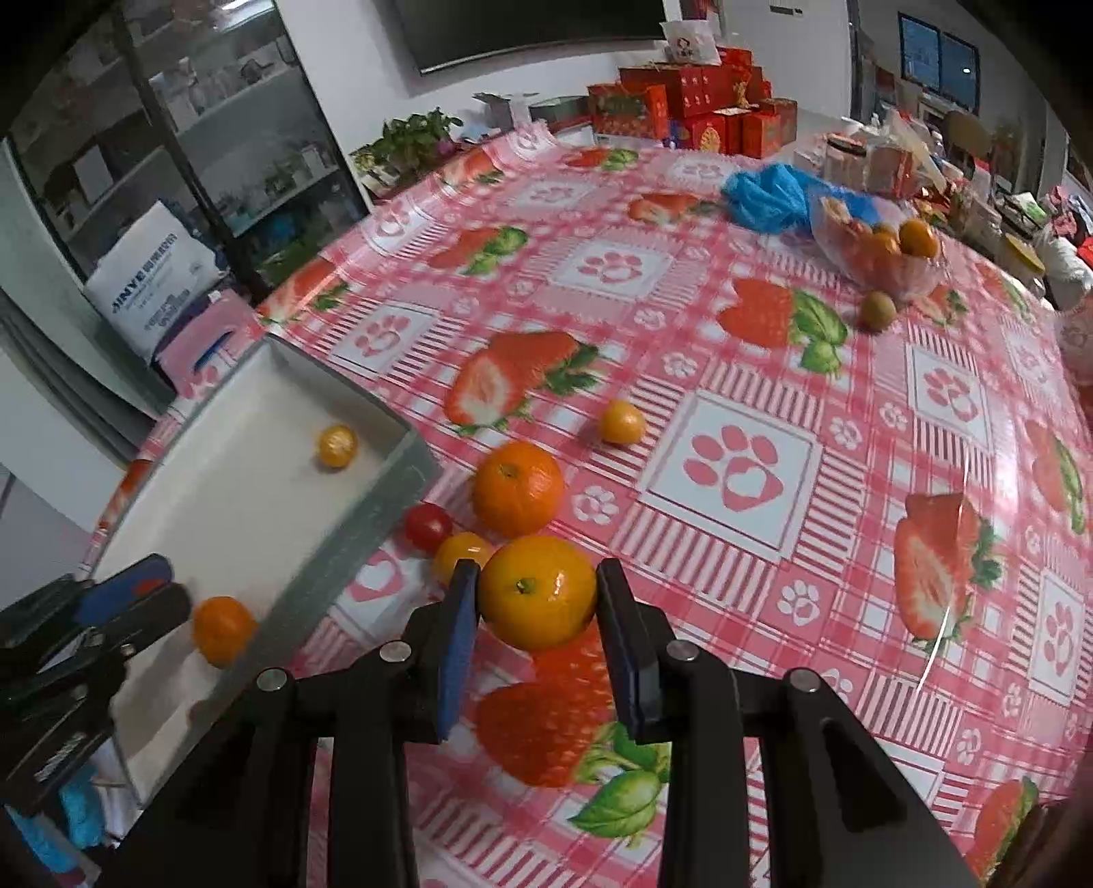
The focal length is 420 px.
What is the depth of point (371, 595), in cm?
18.1
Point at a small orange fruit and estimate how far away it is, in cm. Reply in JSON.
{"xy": [537, 590], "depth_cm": 10.1}
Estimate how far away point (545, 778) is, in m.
0.12
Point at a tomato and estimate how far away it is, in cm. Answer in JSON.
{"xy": [427, 525], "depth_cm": 17.6}
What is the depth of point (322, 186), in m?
1.06
